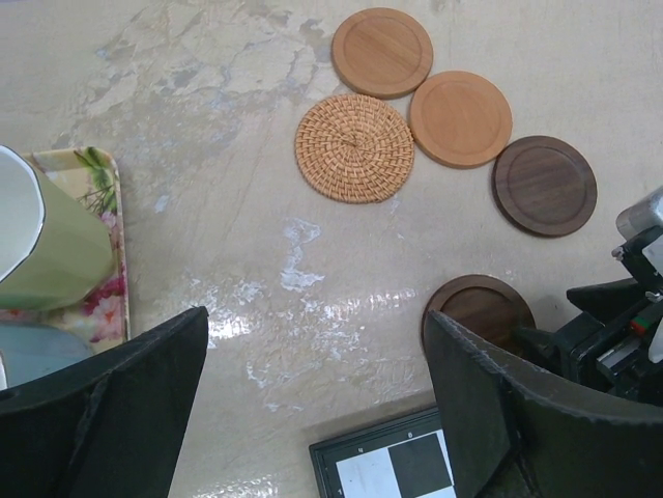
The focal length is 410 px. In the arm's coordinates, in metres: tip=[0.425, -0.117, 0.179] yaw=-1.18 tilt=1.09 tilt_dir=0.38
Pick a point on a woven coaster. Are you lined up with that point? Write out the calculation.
Woven coaster: at (354, 147)
Spot straight below the gripper: (318, 338)
Gap right in the image ~ 0.028 m
Gap up in the image ~ 0.154 m
Image right, in the arm's axes = (cos(yaw), sin(yaw)) = (cos(-1.18), sin(-1.18)) = (0.381, -0.925)
Image up, in the arm's axes = (-sin(yaw), cos(yaw)) = (0.925, 0.381)
Move = gap right * image right + gap up * image up = 0.028 * (0.381, -0.925) + 0.154 * (0.925, 0.381) = (0.153, 0.033) m
New position = tip + move = (0.425, -0.117) + (0.153, 0.033) = (0.578, -0.084) m
Distance to move = sqrt(0.153**2 + 0.033**2) = 0.157 m
Lined up (within 0.02 m)? 0.157 >= 0.02, so no
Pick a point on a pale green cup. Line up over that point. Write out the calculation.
Pale green cup: at (52, 249)
Spot straight below the gripper: (318, 338)
Gap right in the image ~ -0.139 m
Gap up in the image ~ 0.040 m
Image right, in the arm's axes = (cos(yaw), sin(yaw)) = (cos(-1.18), sin(-1.18)) = (0.381, -0.925)
Image up, in the arm's axes = (-sin(yaw), cos(yaw)) = (0.925, 0.381)
Move = gap right * image right + gap up * image up = -0.139 * (0.381, -0.925) + 0.040 * (0.925, 0.381) = (-0.016, 0.144) m
New position = tip + move = (0.425, -0.117) + (-0.016, 0.144) = (0.409, 0.027) m
Distance to move = sqrt((-0.016)**2 + 0.144**2) = 0.145 m
Lined up before the move (within 0.02 m)? 0.145 >= 0.02, so no
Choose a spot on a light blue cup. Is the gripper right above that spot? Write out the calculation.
Light blue cup: at (31, 353)
Spot straight below the gripper: (318, 338)
Gap right in the image ~ -0.149 m
Gap up in the image ~ -0.012 m
Image right, in the arm's axes = (cos(yaw), sin(yaw)) = (cos(-1.18), sin(-1.18)) = (0.381, -0.925)
Image up, in the arm's axes = (-sin(yaw), cos(yaw)) = (0.925, 0.381)
Move = gap right * image right + gap up * image up = -0.149 * (0.381, -0.925) + (-0.012) * (0.925, 0.381) = (-0.068, 0.133) m
New position = tip + move = (0.425, -0.117) + (-0.068, 0.133) = (0.357, 0.016) m
Distance to move = sqrt((-0.068)**2 + 0.133**2) = 0.149 m
Lined up (within 0.02 m)? 0.149 >= 0.02, so no
